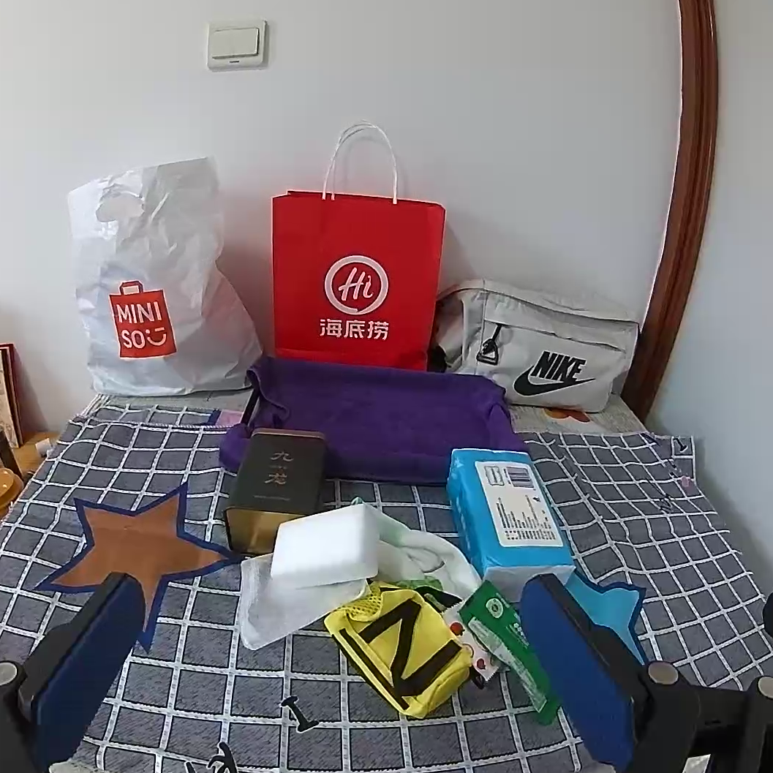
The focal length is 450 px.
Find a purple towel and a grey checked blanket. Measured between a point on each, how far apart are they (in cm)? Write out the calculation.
Purple towel: pixel (387, 424), depth ≈ 58.7 cm
Grey checked blanket: pixel (200, 711), depth ≈ 28.0 cm
Difference across the image ≈ 28.0 cm
Depth difference = 58.7 - 28.0 = 30.7 cm
Total distance = sqrt(difference across the image^2 + depth difference^2) = sqrt(28.0^2 + 30.7^2) = 41.6 cm
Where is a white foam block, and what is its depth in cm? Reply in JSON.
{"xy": [330, 546], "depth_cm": 32.4}
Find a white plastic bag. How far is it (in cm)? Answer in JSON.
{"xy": [167, 328], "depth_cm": 52.7}
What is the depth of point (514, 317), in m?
0.61
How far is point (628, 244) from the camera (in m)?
0.65
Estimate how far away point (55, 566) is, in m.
0.36
